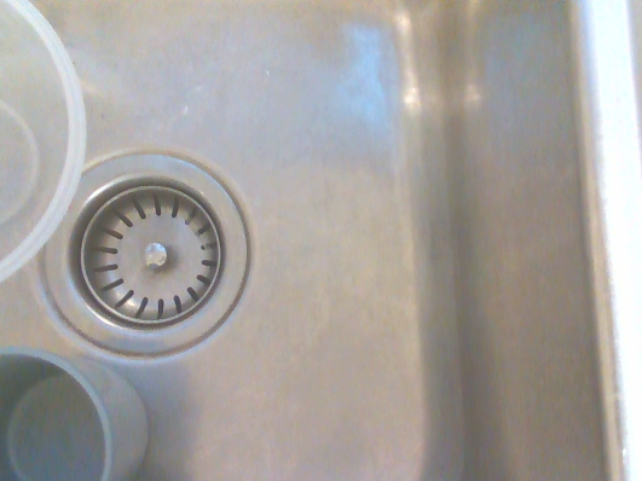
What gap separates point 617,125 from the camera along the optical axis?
0.685ft

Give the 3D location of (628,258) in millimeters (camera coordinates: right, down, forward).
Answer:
(86, 5, 205)

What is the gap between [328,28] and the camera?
0.406 meters

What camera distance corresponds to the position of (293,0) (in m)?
0.407

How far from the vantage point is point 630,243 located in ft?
0.674

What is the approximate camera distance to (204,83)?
1.330 ft

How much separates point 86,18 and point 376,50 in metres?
0.161

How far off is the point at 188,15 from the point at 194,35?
1.2cm

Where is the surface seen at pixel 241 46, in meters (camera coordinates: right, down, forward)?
(-0.044, -0.107, 0.406)

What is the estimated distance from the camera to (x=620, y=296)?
204mm

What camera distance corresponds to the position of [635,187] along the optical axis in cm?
20.7

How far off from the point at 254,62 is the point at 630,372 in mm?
273

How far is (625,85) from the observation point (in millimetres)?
210

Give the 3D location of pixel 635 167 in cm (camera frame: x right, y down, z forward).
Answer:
(8.9, -2.1, 20.7)

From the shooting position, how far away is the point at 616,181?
0.680ft

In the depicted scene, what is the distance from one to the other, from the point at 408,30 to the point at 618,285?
0.244 meters

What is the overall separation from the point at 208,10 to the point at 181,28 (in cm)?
1.8
